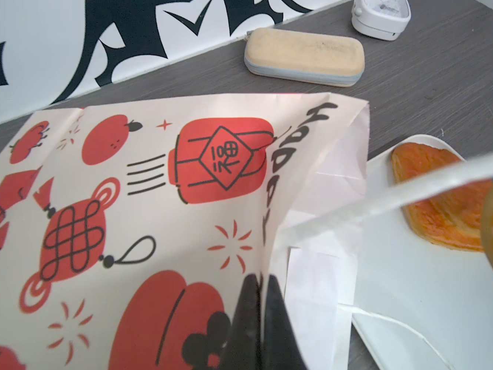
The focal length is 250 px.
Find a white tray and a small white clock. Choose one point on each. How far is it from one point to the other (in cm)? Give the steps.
White tray: at (437, 288), depth: about 23.9 cm
Small white clock: at (380, 6), depth: about 42.9 cm
Gap across the image: about 36.0 cm
Depth gap = 42.9 - 23.9 = 19.0 cm
Distance = sqrt(gap across the image^2 + depth gap^2) = sqrt(36.0^2 + 19.0^2) = 40.7 cm
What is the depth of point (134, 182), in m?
0.159
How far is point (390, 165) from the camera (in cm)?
30.6
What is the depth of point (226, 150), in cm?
15.0
